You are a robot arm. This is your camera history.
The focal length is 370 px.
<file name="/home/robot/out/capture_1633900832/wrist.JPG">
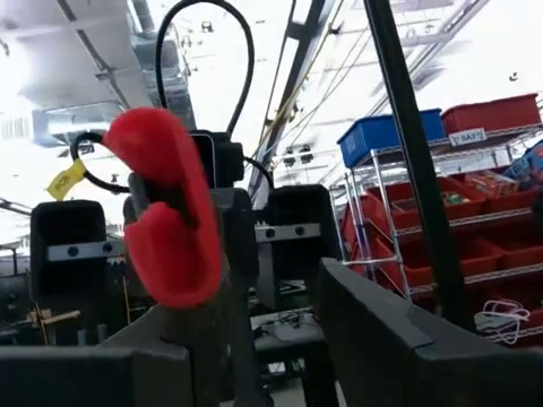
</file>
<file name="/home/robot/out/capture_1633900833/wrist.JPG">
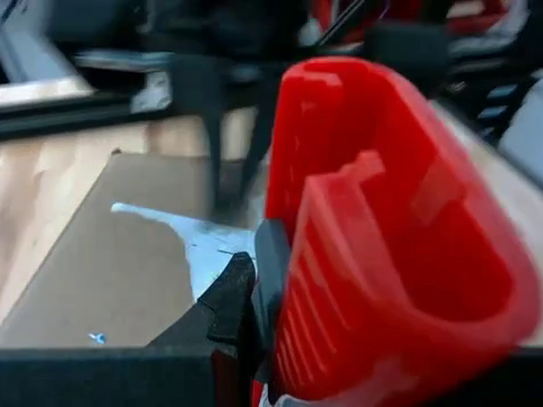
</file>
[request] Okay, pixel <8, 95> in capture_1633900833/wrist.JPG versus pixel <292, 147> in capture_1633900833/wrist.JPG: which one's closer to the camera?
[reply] pixel <292, 147> in capture_1633900833/wrist.JPG
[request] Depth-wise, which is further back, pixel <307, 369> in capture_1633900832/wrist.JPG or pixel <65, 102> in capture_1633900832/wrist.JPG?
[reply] pixel <65, 102> in capture_1633900832/wrist.JPG
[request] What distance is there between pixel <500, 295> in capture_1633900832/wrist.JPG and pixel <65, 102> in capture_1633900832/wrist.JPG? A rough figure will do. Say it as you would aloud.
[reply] three hundred eighty-eight centimetres
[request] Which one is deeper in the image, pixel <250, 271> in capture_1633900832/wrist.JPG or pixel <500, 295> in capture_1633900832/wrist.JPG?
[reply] pixel <500, 295> in capture_1633900832/wrist.JPG
